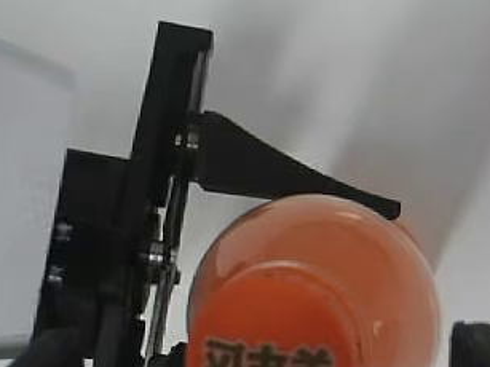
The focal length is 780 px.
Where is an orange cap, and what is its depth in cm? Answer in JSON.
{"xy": [273, 356], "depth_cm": 12.7}
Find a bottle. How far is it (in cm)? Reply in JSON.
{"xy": [315, 318], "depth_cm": 12.8}
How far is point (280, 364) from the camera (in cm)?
12.7
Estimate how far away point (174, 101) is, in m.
0.255
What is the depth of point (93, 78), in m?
0.386
